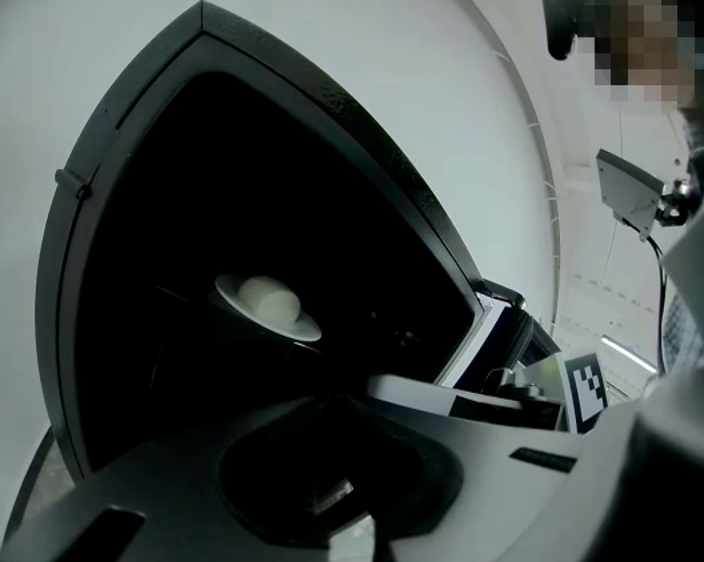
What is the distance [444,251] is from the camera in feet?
0.472

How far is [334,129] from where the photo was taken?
8.3 cm

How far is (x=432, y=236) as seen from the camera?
0.435 feet

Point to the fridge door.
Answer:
(492,336)

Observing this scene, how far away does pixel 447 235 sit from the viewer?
0.139 metres

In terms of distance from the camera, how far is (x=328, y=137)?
83 mm

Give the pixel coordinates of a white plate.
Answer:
[298, 325]

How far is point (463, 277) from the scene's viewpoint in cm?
16.9
